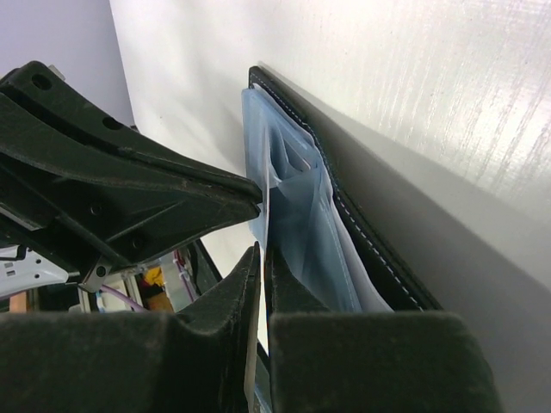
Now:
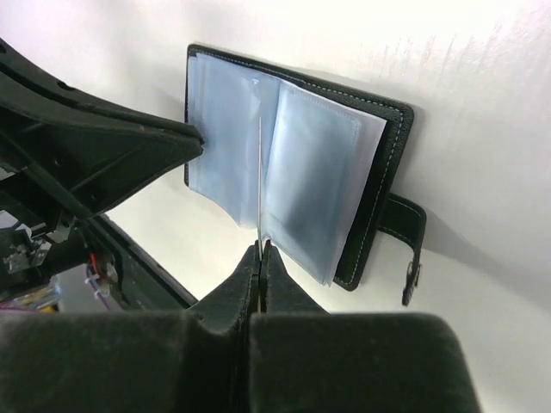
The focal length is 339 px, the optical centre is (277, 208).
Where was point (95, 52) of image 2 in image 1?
[176, 50]
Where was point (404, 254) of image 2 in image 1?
out of view
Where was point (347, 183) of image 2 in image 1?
hidden
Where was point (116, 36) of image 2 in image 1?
[191, 37]
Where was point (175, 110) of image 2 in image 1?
[238, 134]
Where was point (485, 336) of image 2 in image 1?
out of view
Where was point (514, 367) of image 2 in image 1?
out of view
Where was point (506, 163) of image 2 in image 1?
out of view
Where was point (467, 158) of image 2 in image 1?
out of view
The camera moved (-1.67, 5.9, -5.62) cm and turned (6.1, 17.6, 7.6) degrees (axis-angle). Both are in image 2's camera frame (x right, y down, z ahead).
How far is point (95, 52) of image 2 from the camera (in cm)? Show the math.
Same point in image 1: (176, 50)
Lens distortion: small
Corrected for the turn = (176, 50) rotated by (-6.1, -17.6, -7.6) degrees = (33, 94)
Disparity in x = 33 - 95 = -62 px
Pixels from centre = 33 - 277 = -244 px
Depth = (focal length * move right - pixels from centre * move ahead) / disparity = (339 * (-1.67) - (-244) * (-5.62)) / (-62) = (-566.13 - 1371.28) / (-62) = -1937.41 / (-62) = 31.2 cm
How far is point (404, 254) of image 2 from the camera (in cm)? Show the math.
Same point in image 1: out of view, so can't triangulate
Estimated depth ~ 16.8 cm
